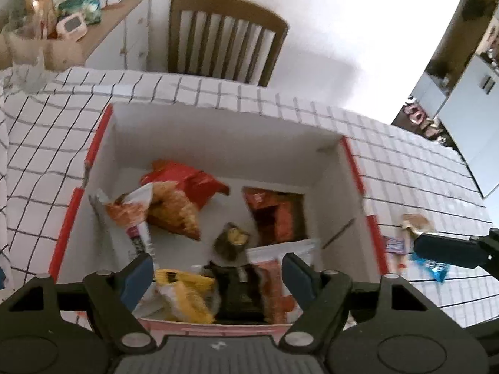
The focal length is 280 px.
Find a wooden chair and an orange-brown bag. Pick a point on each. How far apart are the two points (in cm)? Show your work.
Wooden chair: at (227, 45), depth ≈ 95.4 cm
Orange-brown bag: at (275, 214), depth ≈ 27.2 cm
Offset across the image ≈ 58.1 cm
Depth offset = 95.4 − 27.2 = 68.2 cm
Total distance = √(offset across the image² + depth offset²) = √(58.1² + 68.2²) = 89.6 cm
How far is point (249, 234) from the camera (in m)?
0.314
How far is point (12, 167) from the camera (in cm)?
31.3
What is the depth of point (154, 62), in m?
1.047
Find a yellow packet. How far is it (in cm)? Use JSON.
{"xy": [186, 288], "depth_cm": 22.4}
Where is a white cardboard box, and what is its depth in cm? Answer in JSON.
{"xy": [221, 138], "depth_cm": 30.6}
